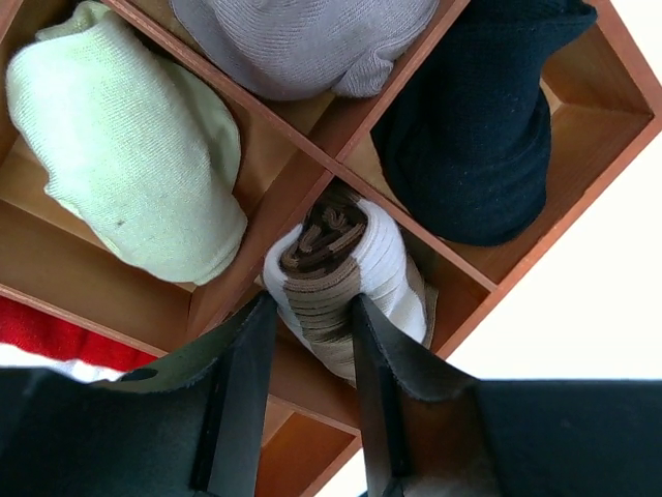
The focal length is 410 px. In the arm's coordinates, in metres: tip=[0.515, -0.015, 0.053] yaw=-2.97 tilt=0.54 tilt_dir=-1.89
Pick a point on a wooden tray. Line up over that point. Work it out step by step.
Wooden tray: at (601, 87)
Going straight down, the gripper lands at: (313, 299)
Offset right in the picture ≈ 0.109 m
Offset up in the picture ≈ 0.072 m
Picture right, in the arm's axes = (cos(yaw), sin(yaw)) = (cos(-2.97), sin(-2.97)) = (-0.985, -0.171)
Picture up, in the arm's axes = (-sin(yaw), cos(yaw)) = (0.171, -0.985)
Move = offset right · picture right + offset up · picture up = 0.109 · (-0.985, -0.171) + 0.072 · (0.171, -0.985) = (-0.095, -0.090) m
Target = tip + move = (0.515, -0.015) + (-0.095, -0.090) = (0.420, -0.105) m
Distance to move = √((-0.095)² + (-0.090)²) = 0.131 m
Already lined up (within 0.02 m)? 0.131 ≥ 0.02, so no
